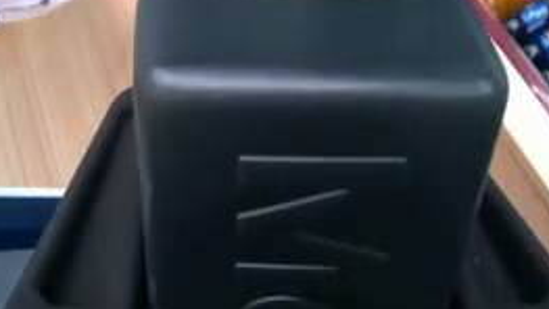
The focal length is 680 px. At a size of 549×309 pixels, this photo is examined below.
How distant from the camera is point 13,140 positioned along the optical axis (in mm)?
262

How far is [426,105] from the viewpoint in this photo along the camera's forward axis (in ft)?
0.21

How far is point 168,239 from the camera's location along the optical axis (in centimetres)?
7.1

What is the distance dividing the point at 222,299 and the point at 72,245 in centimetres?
2.2

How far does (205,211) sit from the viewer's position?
69 mm

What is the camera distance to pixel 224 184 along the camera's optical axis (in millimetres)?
67

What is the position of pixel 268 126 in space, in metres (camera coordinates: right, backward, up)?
(-0.001, -0.063, 0.003)

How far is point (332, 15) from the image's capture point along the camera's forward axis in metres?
0.07

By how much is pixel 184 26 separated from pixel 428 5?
0.082ft

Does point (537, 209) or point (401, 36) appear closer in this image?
point (401, 36)

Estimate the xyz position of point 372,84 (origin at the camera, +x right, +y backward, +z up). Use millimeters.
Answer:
(9, -63, 6)

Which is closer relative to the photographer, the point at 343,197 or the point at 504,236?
the point at 343,197

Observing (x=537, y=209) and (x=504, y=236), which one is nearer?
(x=504, y=236)

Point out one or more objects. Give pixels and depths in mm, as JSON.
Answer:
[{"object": "dark grey plastic bottle", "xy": [299, 149], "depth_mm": 65}]

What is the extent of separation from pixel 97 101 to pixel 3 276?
0.691 feet

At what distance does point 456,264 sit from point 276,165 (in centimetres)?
2.4

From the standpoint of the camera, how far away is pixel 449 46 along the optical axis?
0.219 ft

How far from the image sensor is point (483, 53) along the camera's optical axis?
67mm
